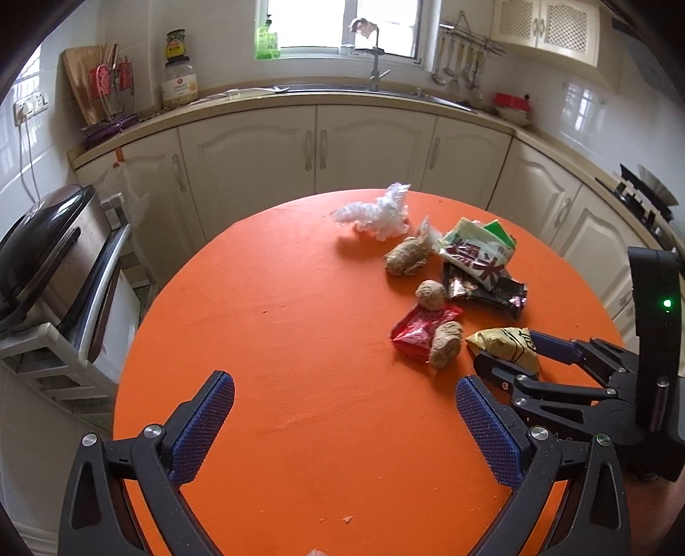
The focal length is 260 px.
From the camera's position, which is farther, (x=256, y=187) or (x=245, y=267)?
(x=256, y=187)

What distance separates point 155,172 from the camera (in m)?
0.66

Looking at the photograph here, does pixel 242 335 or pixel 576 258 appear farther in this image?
pixel 576 258

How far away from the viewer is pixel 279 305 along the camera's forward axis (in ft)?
0.84

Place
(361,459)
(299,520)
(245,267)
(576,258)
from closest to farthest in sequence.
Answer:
(299,520) → (361,459) → (245,267) → (576,258)

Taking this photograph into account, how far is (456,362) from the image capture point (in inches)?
8.83

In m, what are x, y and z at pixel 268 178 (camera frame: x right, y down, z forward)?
(-0.257, -0.406, 0.825)

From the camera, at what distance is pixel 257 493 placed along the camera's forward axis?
0.479ft

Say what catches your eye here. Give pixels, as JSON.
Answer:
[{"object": "stove", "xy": [642, 197]}, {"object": "dark-lidded metal appliance", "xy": [43, 252]}, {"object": "sink", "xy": [373, 88]}]

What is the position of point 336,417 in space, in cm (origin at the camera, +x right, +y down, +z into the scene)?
(-0.6, 8.8, 19.0)

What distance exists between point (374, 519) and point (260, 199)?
0.94 metres

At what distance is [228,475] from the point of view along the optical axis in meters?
0.15

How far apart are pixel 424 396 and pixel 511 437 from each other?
139 mm

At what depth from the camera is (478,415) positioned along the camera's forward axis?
0.302ft

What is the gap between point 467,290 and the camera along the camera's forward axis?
0.855ft

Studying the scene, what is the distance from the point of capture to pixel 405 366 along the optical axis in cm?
22.1

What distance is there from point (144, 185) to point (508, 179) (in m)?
1.48

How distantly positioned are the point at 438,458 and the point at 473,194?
4.017 ft
